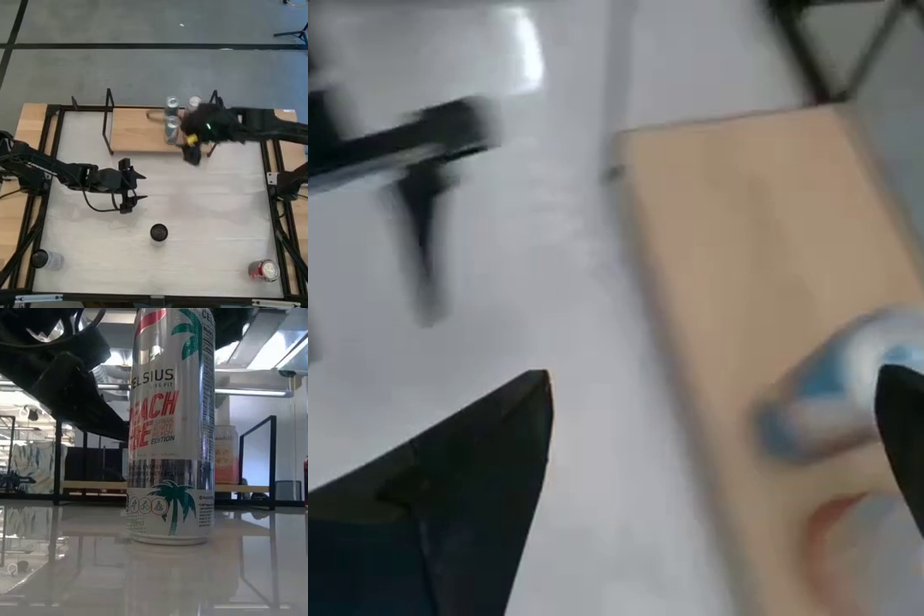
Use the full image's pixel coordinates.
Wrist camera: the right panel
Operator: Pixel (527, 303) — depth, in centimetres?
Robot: 40.9 centimetres
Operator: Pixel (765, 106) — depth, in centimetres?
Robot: 49.8 centimetres
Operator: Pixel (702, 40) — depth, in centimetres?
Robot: 52.6 centimetres
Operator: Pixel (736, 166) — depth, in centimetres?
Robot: 41.0 centimetres
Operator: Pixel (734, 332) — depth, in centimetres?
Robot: 36.0 centimetres
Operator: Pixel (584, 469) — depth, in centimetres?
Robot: 36.7 centimetres
